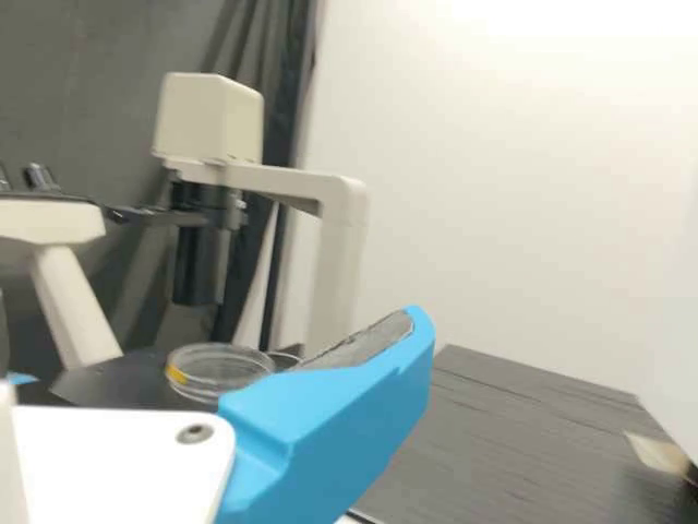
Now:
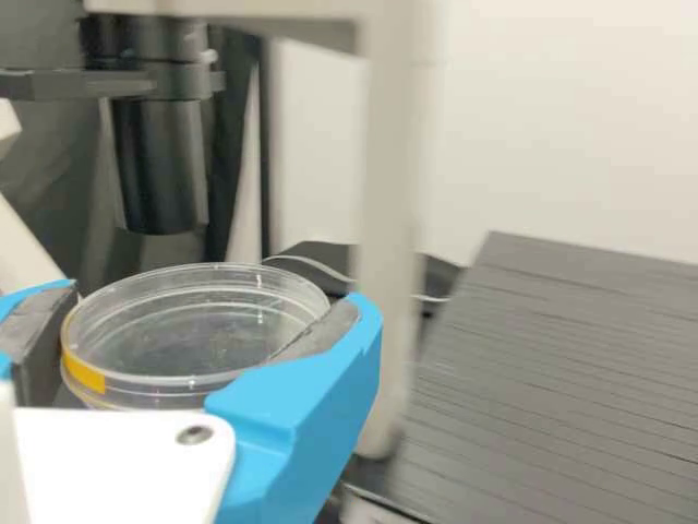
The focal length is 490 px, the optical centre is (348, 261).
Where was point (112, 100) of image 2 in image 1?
[181, 227]
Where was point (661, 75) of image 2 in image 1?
[592, 234]
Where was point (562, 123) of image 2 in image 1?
[516, 265]
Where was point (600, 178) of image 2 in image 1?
[548, 312]
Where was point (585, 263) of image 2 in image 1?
[520, 377]
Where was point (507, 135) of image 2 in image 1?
[473, 270]
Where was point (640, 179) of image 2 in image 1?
[581, 315]
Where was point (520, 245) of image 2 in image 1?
[472, 358]
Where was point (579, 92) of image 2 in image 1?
[529, 241]
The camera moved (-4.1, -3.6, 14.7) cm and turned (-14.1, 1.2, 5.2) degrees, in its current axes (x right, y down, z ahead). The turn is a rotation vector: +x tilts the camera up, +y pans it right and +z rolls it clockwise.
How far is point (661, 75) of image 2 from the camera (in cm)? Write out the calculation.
Same point in image 1: (592, 234)
Lens distortion: small
Corrected for the turn = (592, 234) rotated by (14.1, -1.2, -5.2) degrees = (582, 87)
Shift in x = 582 − 661 = -79 px
Pixels from centre = 582 − 348 = 234 px
Depth = (focal length × move right − pixels from centre × move ahead) ÷ shift = (490 × (-4.1) − 234 × 14.7) ÷ (-79) = (-2009 − 3439.8) ÷ (-79) = -5448.8 ÷ (-79) = 69.0 cm
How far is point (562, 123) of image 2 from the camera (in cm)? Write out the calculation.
Same point in image 1: (516, 265)
Lens distortion: small
Corrected for the turn = (516, 265) rotated by (14.1, -1.2, -5.2) degrees = (504, 127)
Shift in x = 504 − 562 = -58 px
Pixels from centre = 504 − 348 = 156 px
Depth = (focal length × move right − pixels from centre × move ahead) ÷ shift = (490 × (-4.1) − 156 × 14.7) ÷ (-58) = (-2009 − 2293.2) ÷ (-58) = -4302.2 ÷ (-58) = 74.2 cm
